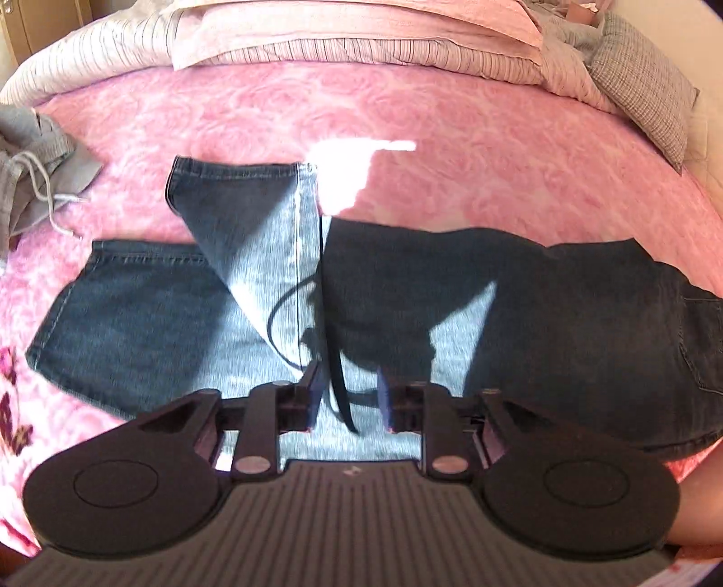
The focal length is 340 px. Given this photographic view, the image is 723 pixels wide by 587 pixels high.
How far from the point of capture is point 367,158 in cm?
39.3

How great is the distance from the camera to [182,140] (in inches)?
15.49

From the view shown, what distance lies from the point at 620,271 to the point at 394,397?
38.3 cm

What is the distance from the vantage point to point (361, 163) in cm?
38.7

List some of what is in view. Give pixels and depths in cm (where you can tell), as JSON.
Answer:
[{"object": "grey drawstring garment", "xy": [36, 162]}, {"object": "jeans", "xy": [406, 288], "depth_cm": 27.7}, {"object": "pink blanket", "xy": [452, 134], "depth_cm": 44.4}]

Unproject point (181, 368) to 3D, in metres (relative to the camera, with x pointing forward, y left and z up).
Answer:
(0.235, 0.133, -0.055)

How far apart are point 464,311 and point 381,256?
0.281ft

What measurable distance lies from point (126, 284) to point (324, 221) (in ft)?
0.657

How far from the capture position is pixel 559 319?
0.891 feet

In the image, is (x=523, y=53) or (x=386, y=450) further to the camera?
(x=523, y=53)

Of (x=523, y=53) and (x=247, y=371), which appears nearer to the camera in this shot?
(x=247, y=371)

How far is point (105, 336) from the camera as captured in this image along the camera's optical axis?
23.7cm

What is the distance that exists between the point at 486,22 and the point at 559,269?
51.6cm

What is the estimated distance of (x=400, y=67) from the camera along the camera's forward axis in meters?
0.547

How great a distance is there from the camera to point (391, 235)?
0.305m

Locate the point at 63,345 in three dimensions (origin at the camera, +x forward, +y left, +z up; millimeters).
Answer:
(223, 265, -43)

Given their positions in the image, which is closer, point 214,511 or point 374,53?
point 214,511

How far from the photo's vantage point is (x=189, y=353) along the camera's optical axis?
0.794 ft
